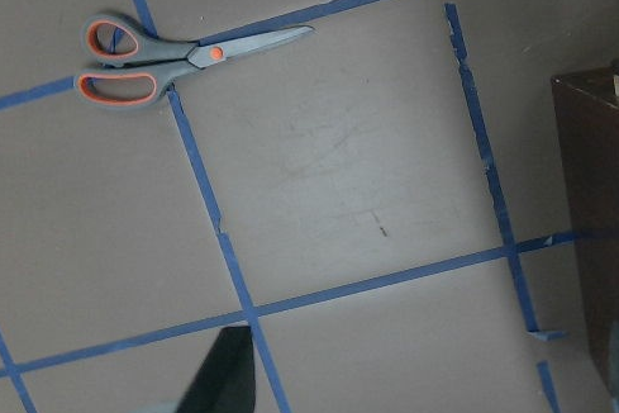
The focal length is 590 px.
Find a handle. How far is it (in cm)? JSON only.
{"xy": [158, 75], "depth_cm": 44.8}
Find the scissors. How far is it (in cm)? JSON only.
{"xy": [114, 38], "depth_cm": 44.8}
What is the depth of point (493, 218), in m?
0.474
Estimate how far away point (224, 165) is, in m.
0.469
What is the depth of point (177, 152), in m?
0.467
